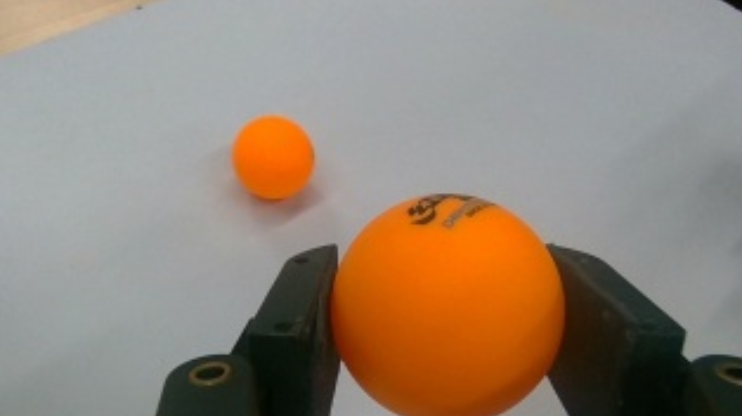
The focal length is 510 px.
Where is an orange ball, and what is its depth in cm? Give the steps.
Position in the image: (270, 152)
Edges: (272, 117), (272, 199)
Span in the image = 199 - 117 = 82 px
True span ≈ 4.0 cm
Depth = focal length × true span / span in the image = 510 × 4.0 / 82 = 24.9 cm
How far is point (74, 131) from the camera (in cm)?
27.4
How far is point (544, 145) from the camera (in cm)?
31.7
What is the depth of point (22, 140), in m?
0.267
